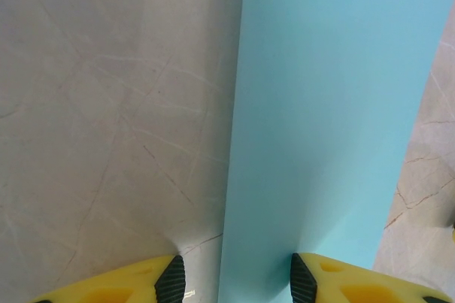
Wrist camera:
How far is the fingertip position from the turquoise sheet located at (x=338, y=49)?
74 mm

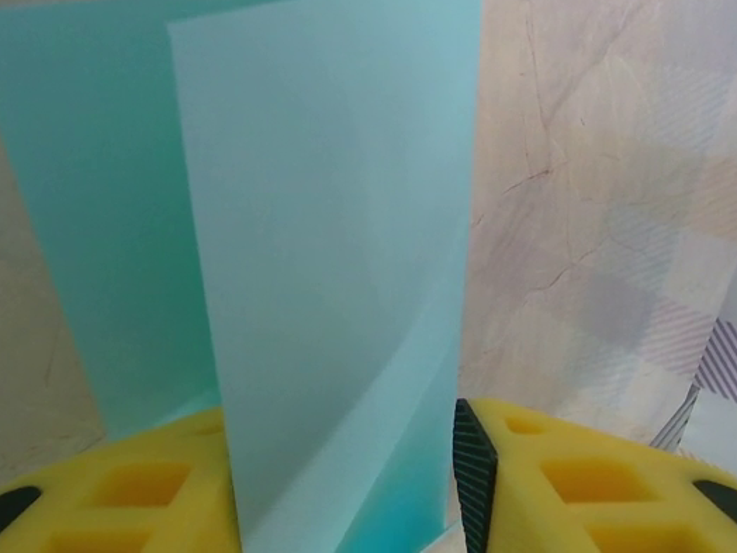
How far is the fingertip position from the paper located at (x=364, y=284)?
25 mm

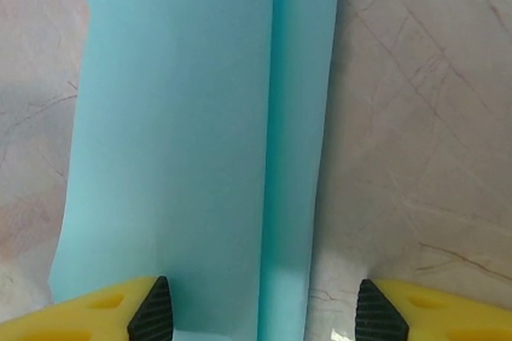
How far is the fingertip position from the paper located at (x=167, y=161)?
33 mm

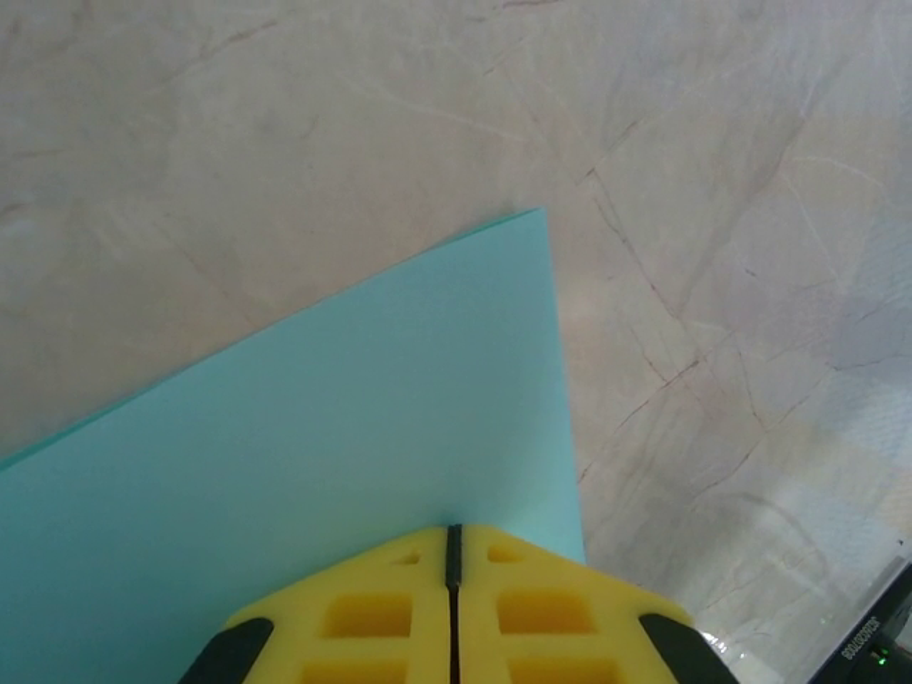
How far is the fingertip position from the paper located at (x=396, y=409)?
32 mm

